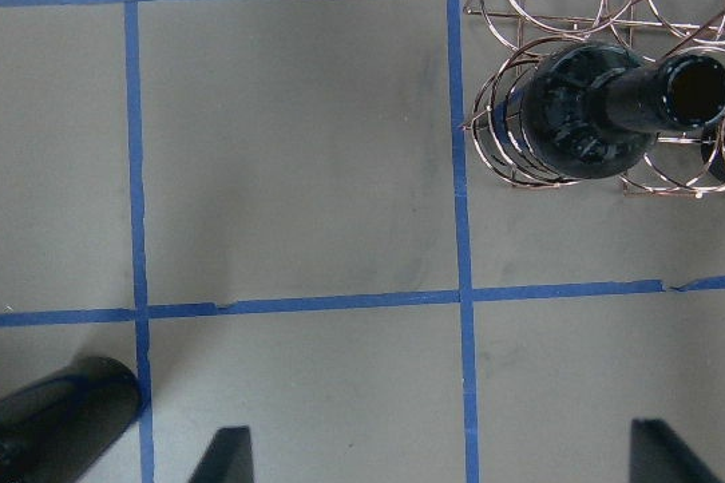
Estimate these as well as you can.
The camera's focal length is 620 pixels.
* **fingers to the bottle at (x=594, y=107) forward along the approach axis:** 133 mm
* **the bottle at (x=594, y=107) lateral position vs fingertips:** right 81 mm
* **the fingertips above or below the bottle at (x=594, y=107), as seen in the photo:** below
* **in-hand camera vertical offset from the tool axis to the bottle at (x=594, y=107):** up 93 mm
